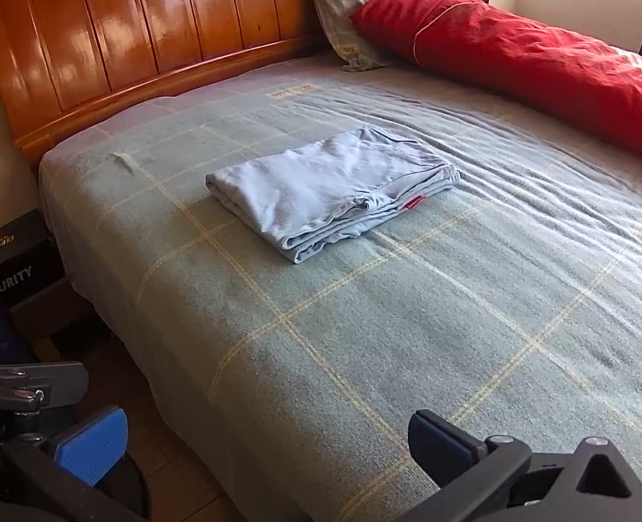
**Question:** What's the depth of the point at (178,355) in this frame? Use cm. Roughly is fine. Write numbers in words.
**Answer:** thirty-eight centimetres

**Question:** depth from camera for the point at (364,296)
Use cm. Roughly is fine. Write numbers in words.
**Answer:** thirty-eight centimetres

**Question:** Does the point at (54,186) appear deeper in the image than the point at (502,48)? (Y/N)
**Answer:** N

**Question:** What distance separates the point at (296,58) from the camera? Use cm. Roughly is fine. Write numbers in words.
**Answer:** one hundred twenty centimetres

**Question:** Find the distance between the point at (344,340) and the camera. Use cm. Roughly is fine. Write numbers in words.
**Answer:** thirty-four centimetres

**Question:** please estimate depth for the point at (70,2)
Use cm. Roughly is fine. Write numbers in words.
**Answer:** seventy-two centimetres

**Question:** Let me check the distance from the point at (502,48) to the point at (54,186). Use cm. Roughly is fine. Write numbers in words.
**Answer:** ninety-five centimetres

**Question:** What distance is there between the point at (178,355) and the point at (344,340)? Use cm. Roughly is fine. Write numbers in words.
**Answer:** sixteen centimetres

